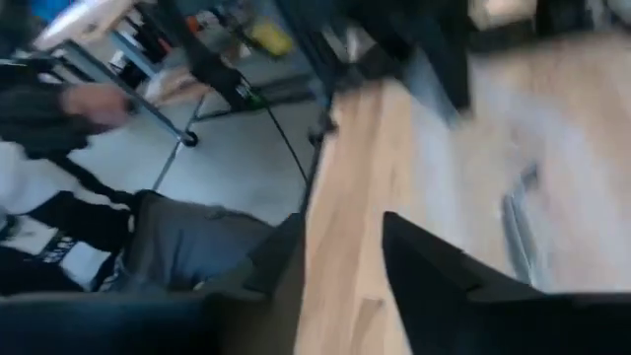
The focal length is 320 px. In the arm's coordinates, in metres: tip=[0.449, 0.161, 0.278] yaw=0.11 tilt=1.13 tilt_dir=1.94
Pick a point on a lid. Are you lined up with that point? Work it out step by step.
Lid: pixel (518, 237)
Spot straight below the gripper: below the picture
Offset right in the picture: about 0.079 m
Offset up in the picture: about 0.109 m
Picture right, in the arm's axes = (cos(yaw), sin(yaw)) = (cos(0.11), sin(0.11)) = (0.994, 0.110)
Picture up, in the arm's axes = (-sin(yaw), cos(yaw)) = (-0.110, 0.994)
Move = offset right * picture right + offset up * picture up = 0.079 * (0.994, 0.110) + 0.109 * (-0.110, 0.994) = (0.067, 0.117) m
Goal = tip + move = (0.449, 0.161) + (0.067, 0.117) = (0.516, 0.278) m
Distance to move = sqrt(0.067^2 + 0.117^2) = 0.135 m
Lined up (within 0.02 m)? 0.135 >= 0.02, so no
